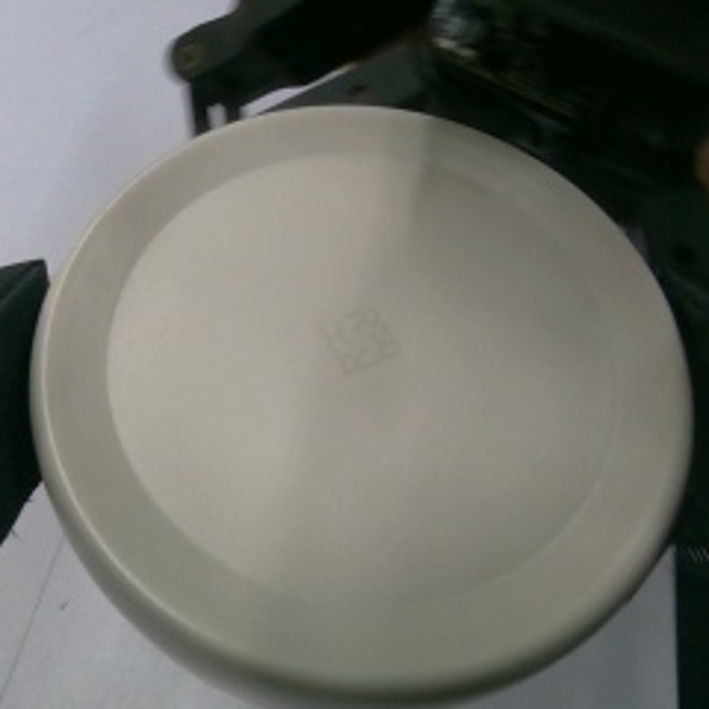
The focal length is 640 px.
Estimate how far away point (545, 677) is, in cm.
19.8
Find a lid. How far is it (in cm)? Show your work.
Position in the image: (361, 391)
Edges: (36, 401), (689, 401)
Apparent span = 689 − 36 = 653 px
Actual span ≈ 7.9 cm
Depth = focal length × actual span ÷ apparent span = 640 × 7.9 ÷ 653 = 7.7 cm
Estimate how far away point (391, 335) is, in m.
0.082
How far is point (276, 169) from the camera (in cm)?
9.1
